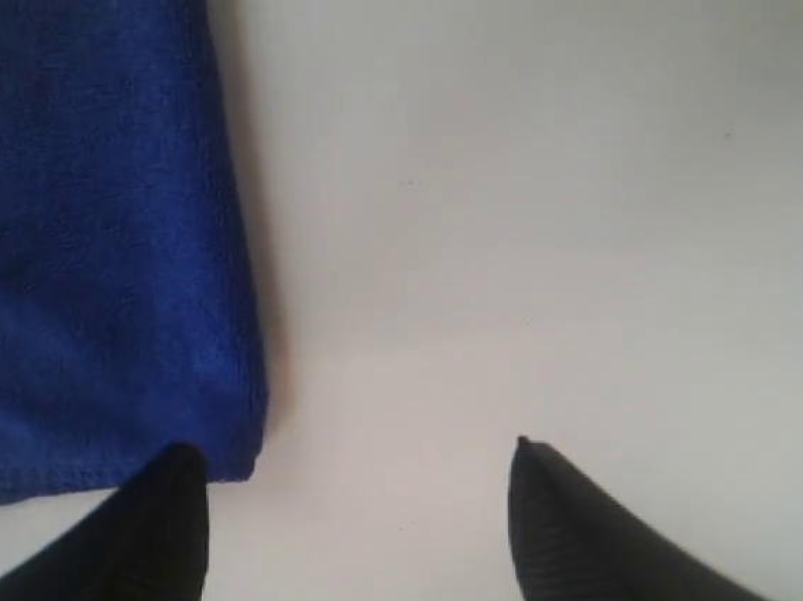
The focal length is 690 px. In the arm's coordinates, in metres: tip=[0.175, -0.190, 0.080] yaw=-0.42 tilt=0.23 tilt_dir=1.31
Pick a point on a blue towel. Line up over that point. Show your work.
Blue towel: at (79, 335)
Going straight down, the gripper lands at: (364, 396)
Gap right in the image ≈ -0.076 m
Gap up in the image ≈ 0.015 m
Image right, in the arm's axes = (cos(yaw), sin(yaw)) = (cos(-0.42), sin(-0.42)) = (0.913, -0.408)
Image up, in the arm's axes = (-sin(yaw), cos(yaw)) = (0.408, 0.913)
Move = gap right × image right + gap up × image up = -0.076 × (0.913, -0.408) + 0.015 × (0.408, 0.913) = (-0.063, 0.045) m
Goal = tip + move = (0.175, -0.190) + (-0.063, 0.045) = (0.112, -0.145) m
Distance to move = √((-0.063)² + 0.045²) = 0.077 m
Already lined up (within 0.02 m)? 0.077 ≥ 0.02, so no
